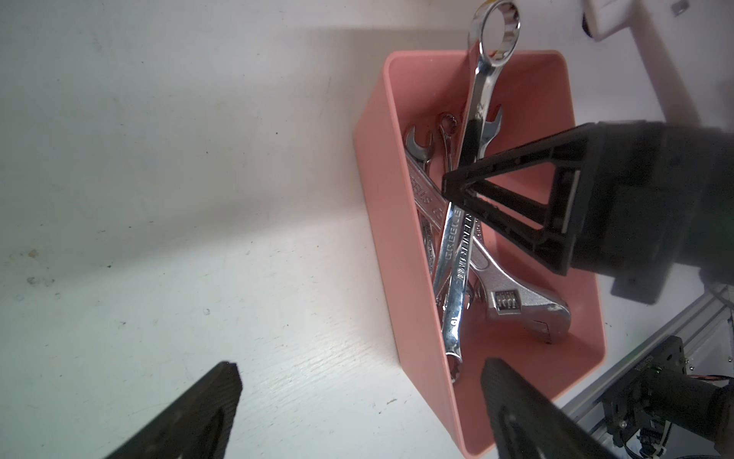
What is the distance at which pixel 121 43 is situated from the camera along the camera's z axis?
166mm

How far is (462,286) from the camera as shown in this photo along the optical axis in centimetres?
20.8

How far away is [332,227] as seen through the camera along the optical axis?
0.212 metres

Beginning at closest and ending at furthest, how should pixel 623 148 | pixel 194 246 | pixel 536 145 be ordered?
1. pixel 623 148
2. pixel 536 145
3. pixel 194 246

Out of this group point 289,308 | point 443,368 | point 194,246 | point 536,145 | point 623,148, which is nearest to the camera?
point 623,148

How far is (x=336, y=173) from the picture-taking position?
21.5 centimetres

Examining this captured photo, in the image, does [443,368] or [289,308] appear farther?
[289,308]

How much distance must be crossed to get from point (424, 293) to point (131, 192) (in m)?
0.197

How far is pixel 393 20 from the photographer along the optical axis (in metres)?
0.237

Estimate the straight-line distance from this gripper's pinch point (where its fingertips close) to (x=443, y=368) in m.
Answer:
0.083

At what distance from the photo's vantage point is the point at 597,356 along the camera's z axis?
0.205m

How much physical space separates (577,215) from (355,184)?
0.150 m

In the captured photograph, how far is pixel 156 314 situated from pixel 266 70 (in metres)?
0.180

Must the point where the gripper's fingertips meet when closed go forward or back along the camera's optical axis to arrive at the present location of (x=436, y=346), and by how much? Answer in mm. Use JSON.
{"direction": "forward", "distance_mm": 63}

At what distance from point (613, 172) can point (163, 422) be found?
0.571 feet

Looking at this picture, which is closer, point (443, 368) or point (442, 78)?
point (443, 368)

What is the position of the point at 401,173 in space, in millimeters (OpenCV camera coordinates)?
(22, -29, 152)

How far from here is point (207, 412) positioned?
7.7cm

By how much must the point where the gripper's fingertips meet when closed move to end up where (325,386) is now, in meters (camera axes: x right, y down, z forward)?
(-0.031, 0.073, 0.115)

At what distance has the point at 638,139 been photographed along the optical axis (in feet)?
0.334

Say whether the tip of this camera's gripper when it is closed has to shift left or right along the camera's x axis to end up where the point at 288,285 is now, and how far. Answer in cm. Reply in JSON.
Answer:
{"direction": "left", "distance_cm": 5.9}

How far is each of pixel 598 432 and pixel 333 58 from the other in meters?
0.530

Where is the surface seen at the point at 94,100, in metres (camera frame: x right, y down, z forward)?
(-0.169, -0.074, 0.161)

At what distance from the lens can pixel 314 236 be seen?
0.207m

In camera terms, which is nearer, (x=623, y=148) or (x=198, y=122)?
(x=623, y=148)

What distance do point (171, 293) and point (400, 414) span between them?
0.211m

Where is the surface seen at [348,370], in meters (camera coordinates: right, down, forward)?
(-0.013, 0.114, 0.217)
